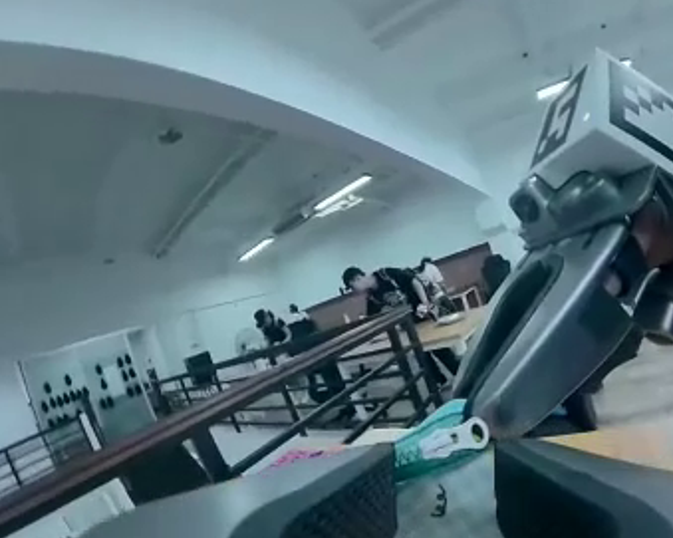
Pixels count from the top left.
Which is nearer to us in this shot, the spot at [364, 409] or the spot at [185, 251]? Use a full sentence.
In this photo, of the spot at [364, 409] and the spot at [185, 251], the one closer to the camera is the spot at [364, 409].
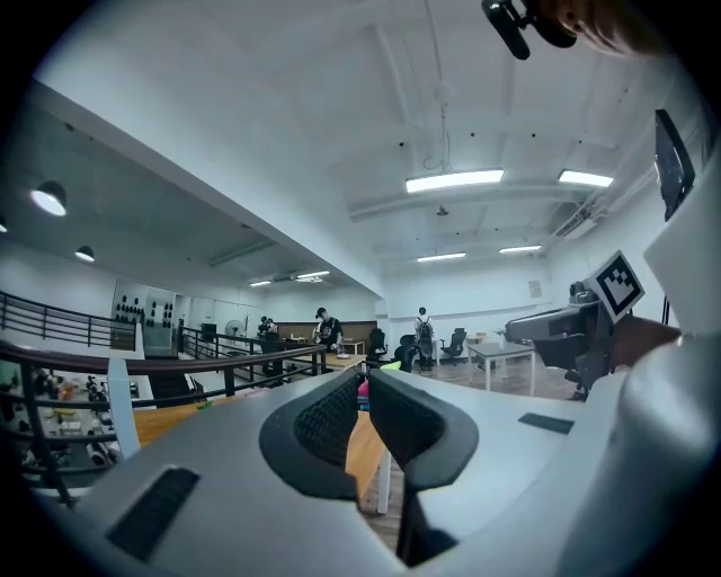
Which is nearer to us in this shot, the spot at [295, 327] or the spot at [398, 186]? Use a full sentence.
In this photo, of the spot at [295, 327] and the spot at [398, 186], the one closer to the camera is the spot at [398, 186].
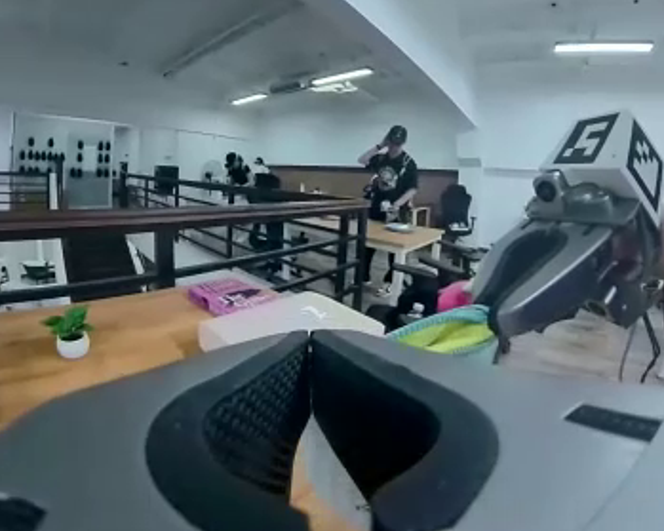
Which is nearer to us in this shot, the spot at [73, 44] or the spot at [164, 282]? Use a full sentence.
In this photo, of the spot at [73, 44] and the spot at [164, 282], the one closer to the camera is the spot at [164, 282].
